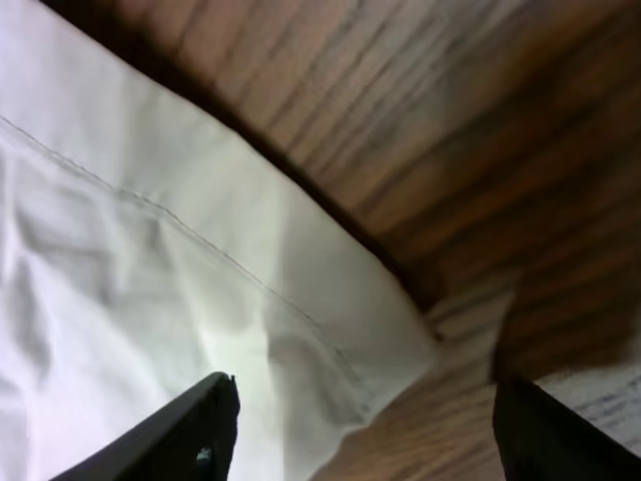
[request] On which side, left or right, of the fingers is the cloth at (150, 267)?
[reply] Confirmed: left.
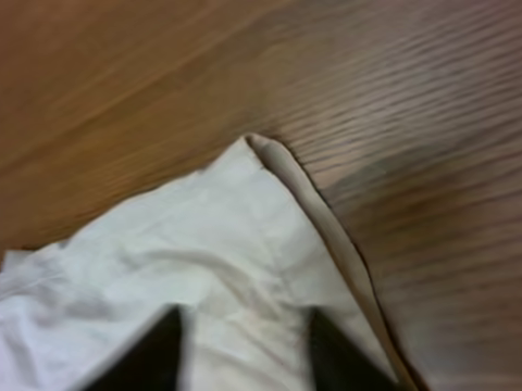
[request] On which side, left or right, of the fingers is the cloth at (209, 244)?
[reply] Confirmed: left.
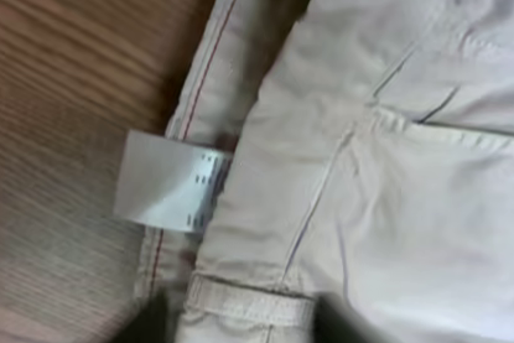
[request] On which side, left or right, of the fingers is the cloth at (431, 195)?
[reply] Confirmed: right.
